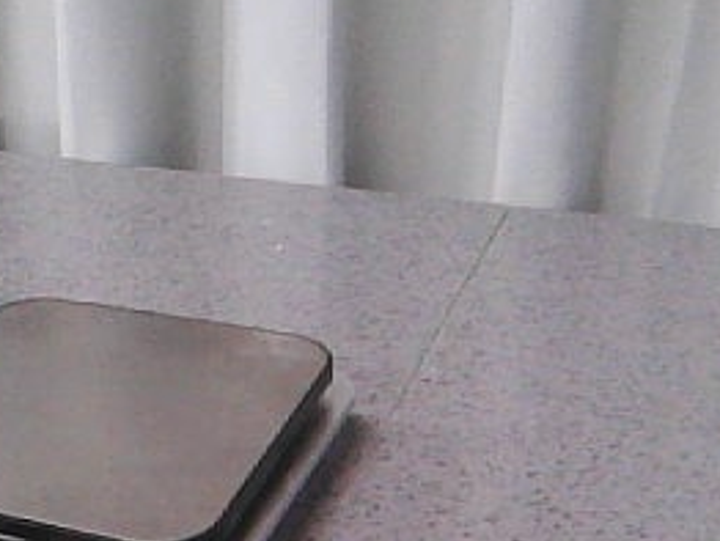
Question: distance from camera to the point at [529, 251]? Round it.
Answer: 69 centimeters.

Question: Work out how far the point at [320, 262] is from the camera's viewpoint. Round it.
Answer: 66 centimeters.

Question: Distance of the point at [336, 311] from the lens? Round it.
Answer: 61 centimeters.

Question: What's nearer the camera in this picture, the point at [182, 407] or the point at [369, 89]?
Answer: The point at [182, 407].

Question: Which one is farther, camera-wise: the point at [685, 405] or the point at [9, 122]?
Answer: The point at [9, 122].

